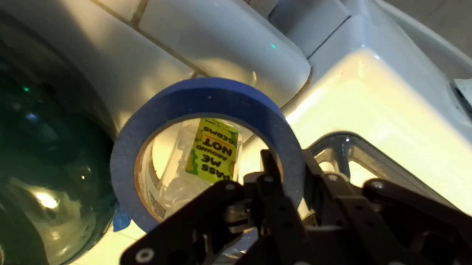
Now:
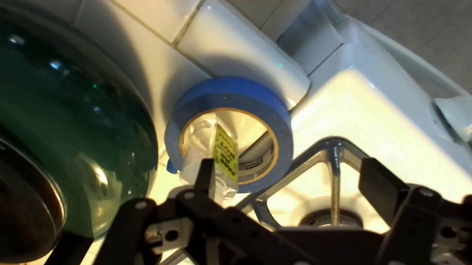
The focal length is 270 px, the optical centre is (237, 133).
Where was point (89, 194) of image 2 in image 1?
[34, 220]
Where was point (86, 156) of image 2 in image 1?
[20, 181]
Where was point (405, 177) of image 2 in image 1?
[422, 174]
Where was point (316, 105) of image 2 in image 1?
[320, 95]
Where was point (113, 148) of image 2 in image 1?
[60, 164]
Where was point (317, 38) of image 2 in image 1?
[317, 11]
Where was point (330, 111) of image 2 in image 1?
[336, 102]
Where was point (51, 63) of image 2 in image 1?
out of view
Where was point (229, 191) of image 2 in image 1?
hidden
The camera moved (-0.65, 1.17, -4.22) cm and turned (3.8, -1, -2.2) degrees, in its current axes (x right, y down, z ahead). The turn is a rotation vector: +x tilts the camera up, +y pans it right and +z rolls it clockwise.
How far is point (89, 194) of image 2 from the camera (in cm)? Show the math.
Match in image 1: (34, 220)
Lens distortion: small
Corrected for the turn = (34, 220) rotated by (-3.8, 1, 2.2) degrees = (33, 231)
Disparity in x = 33 - 89 = -56 px
Pixels from centre = 33 - 237 = -204 px
Depth = (focal length × move right - pixels from centre × move ahead) / disparity = (270 × (-0.65) - (-204) × (-4.22)) / (-56) = (-175.5 - 860.88) / (-56) = -1036.38 / (-56) = 18.5 cm
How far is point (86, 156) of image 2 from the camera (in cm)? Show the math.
Match in image 1: (20, 181)
Lens distortion: small
Corrected for the turn = (20, 181) rotated by (-3.8, 1, 2.2) degrees = (23, 191)
Disparity in x = 23 - 86 = -63 px
Pixels from centre = 23 - 237 = -214 px
Depth = (focal length × move right - pixels from centre × move ahead) / disparity = (270 × (-0.65) - (-214) × (-4.22)) / (-63) = (-175.5 - 903.08) / (-63) = -1078.58 / (-63) = 17.1 cm
